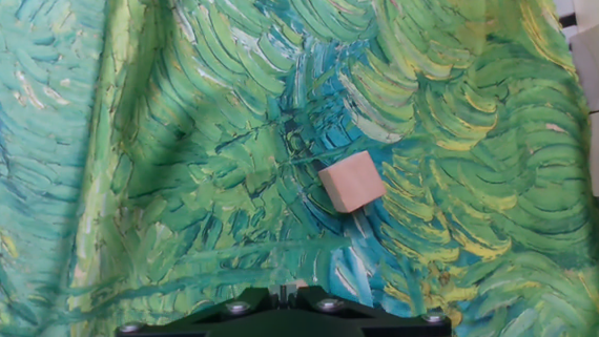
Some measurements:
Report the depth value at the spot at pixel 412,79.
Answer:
Roughly 339 mm
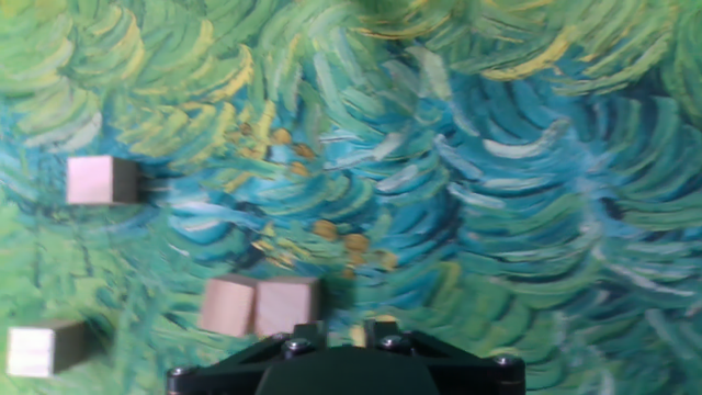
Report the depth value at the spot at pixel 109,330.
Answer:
Roughly 330 mm
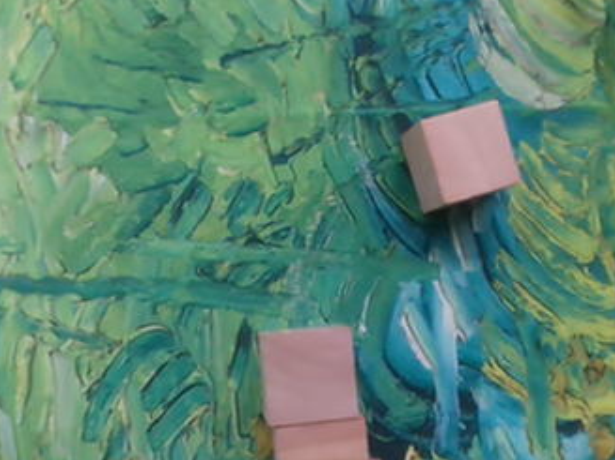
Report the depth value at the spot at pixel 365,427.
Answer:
Roughly 278 mm
